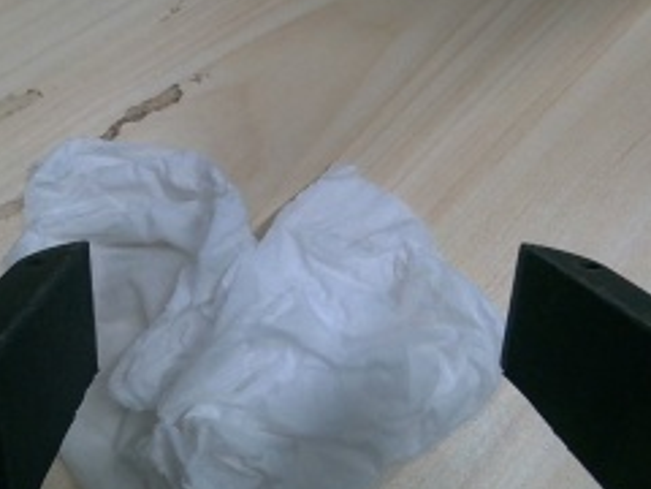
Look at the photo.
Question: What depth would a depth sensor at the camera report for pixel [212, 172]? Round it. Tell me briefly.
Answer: Roughly 0.15 m from the viewpoint.

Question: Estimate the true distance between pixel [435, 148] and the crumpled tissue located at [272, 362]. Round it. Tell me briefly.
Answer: ~0.08 m

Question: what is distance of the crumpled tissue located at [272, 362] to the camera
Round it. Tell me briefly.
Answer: Somewhere near 0.12 m.

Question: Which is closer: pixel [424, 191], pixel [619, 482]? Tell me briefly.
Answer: Pixel [619, 482], I think.

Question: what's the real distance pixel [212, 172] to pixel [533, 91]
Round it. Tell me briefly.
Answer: Around 0.10 m.

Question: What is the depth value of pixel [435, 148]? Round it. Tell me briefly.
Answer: Roughly 0.17 m.

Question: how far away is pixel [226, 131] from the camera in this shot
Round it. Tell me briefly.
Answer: Maybe 0.16 m.

